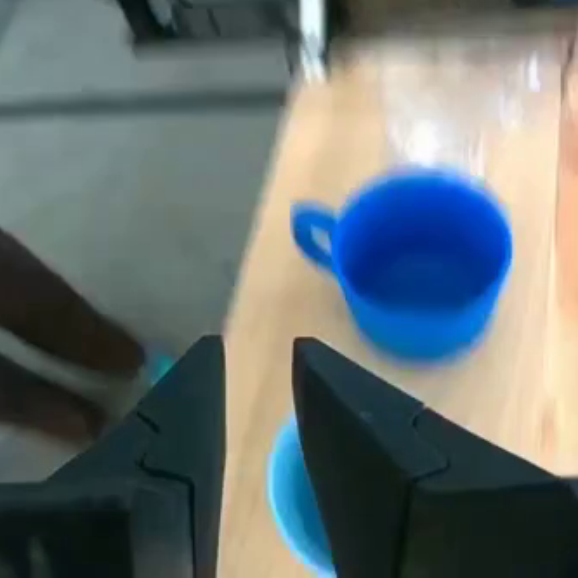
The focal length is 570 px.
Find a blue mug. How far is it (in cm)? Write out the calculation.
Pixel: (415, 247)
Opposite edges: (384, 178), (442, 358)
Size in pixels = sqrt((442 - 384)^2 + (358 - 178)^2) = 189 px
Physical size ≈ 10.7 cm
Distance from the camera = focal length * physical size / size in pixels = 570 * 10.7 / 189 = 32.3 cm
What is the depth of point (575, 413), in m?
0.433
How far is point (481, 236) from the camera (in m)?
0.305
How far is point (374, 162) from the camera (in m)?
0.415
